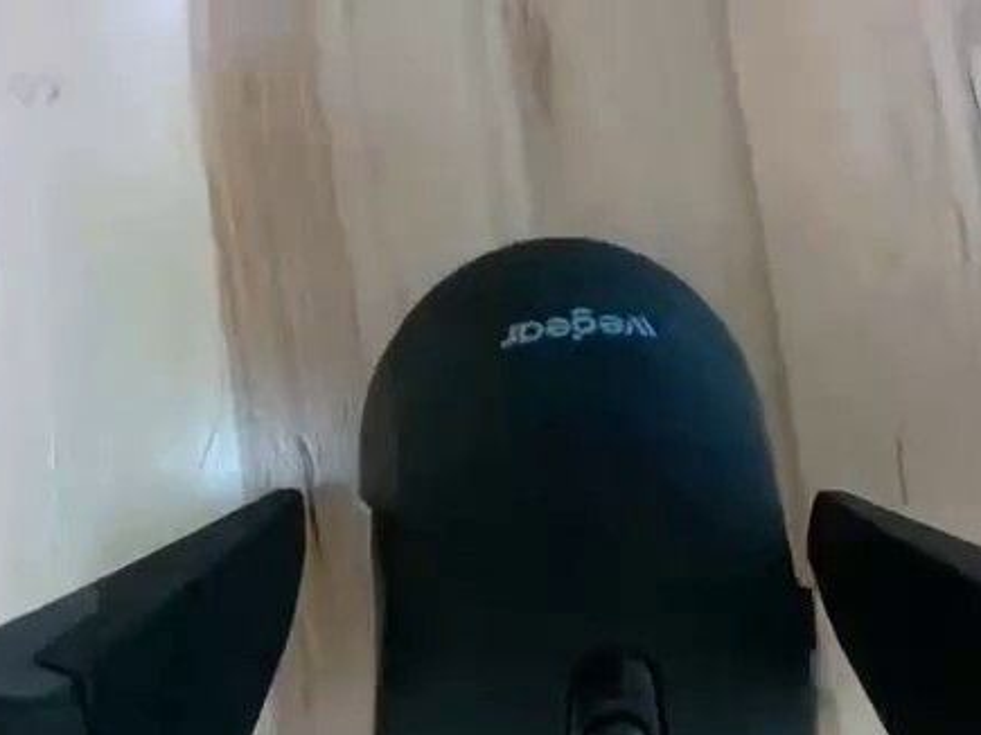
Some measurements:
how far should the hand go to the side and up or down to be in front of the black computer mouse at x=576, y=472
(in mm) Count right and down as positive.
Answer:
(-2, -16)
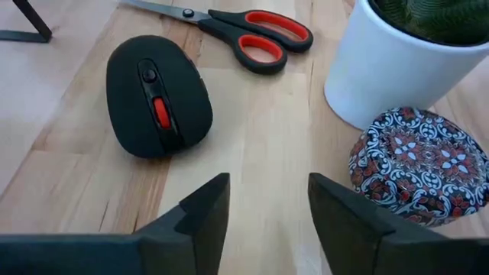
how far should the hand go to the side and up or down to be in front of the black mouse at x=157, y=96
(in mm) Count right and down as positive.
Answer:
(-63, -30)
